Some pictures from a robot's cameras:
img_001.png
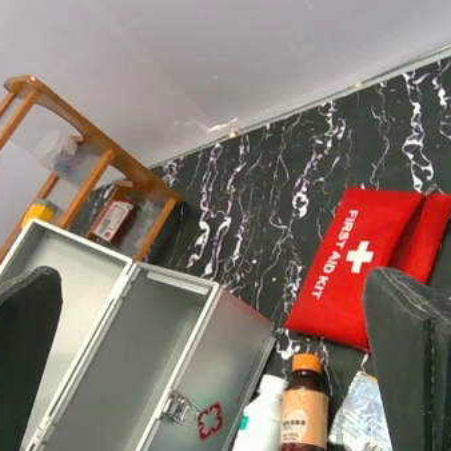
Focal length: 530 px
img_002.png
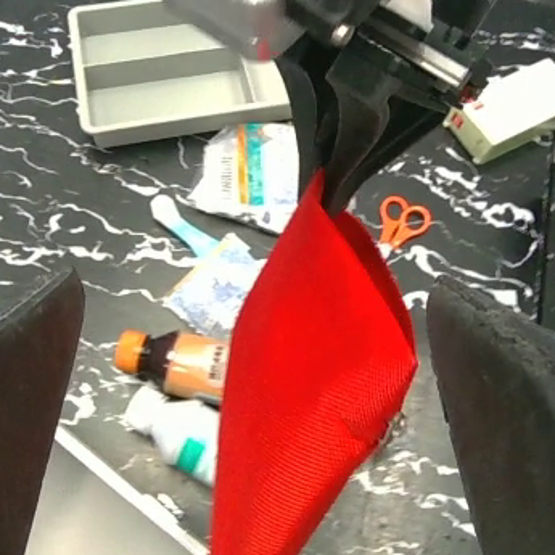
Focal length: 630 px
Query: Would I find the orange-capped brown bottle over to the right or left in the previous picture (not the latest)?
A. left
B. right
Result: B. right
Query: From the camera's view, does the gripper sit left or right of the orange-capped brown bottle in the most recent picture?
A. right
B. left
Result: A. right
